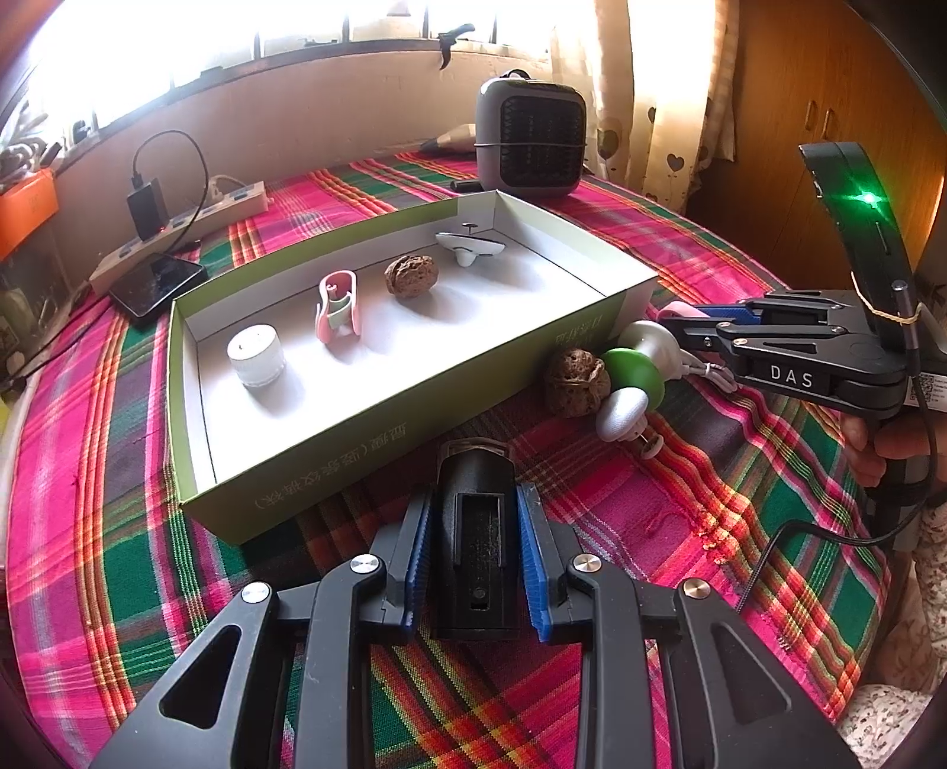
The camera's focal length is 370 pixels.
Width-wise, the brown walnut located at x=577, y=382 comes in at 0.026 m.
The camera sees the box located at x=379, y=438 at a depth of 0.119 m.
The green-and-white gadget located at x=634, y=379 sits 0.143 m from the camera.
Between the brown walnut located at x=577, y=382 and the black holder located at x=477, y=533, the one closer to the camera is the black holder.
